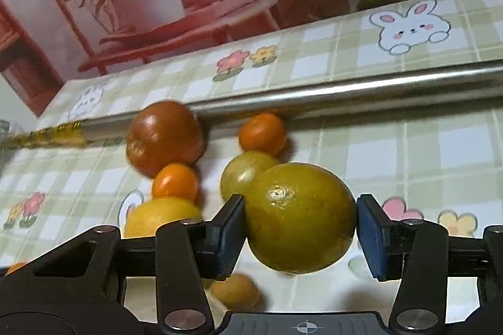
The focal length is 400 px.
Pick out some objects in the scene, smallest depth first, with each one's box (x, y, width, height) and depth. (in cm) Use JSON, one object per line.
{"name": "yellow fruit", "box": [245, 162, 111, 112], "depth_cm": 12.6}
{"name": "yellow fruit", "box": [210, 273, 51, 38], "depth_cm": 20.8}
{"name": "yellow fruit", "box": [124, 197, 78, 41], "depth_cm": 23.6}
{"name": "yellow fruit", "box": [220, 151, 59, 51], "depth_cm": 25.3}
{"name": "small orange fruit", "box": [151, 162, 48, 38], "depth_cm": 28.8}
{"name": "small orange fruit", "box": [239, 113, 48, 43], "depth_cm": 29.4}
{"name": "reddish-brown round fruit", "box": [126, 101, 79, 77], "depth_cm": 29.9}

